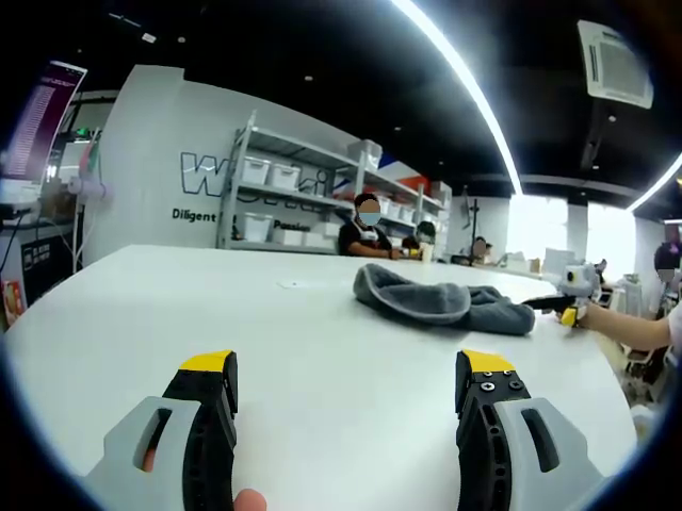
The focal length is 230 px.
- Roughly how far is the white table at (266, 319) from point (350, 178) in the actual scene? Give it in metres. Number only.
= 3.42
- Figure out whether point (350, 178) or point (336, 163) is nearer the camera.
= point (336, 163)
- distance from camera to the white table at (266, 319)? Give it in metres. Number only.
= 0.27
